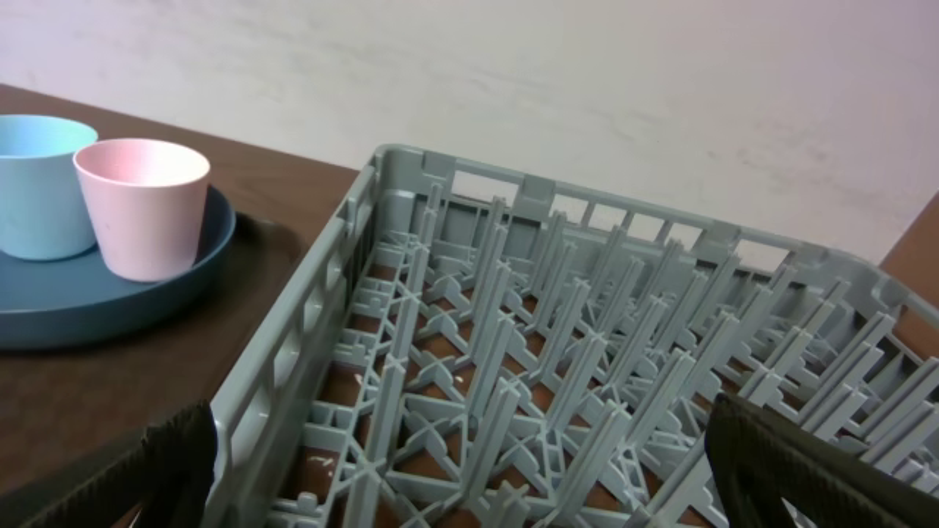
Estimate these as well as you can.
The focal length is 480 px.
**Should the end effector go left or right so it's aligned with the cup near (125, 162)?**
left

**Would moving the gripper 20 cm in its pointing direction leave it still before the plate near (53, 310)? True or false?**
false

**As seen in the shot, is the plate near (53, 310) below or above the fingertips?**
above

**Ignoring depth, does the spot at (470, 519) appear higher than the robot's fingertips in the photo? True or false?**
false

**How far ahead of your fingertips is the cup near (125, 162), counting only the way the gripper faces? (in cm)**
around 26.1 cm

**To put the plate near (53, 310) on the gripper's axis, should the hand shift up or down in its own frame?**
down

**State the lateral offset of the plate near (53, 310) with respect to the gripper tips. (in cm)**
22.2 cm left

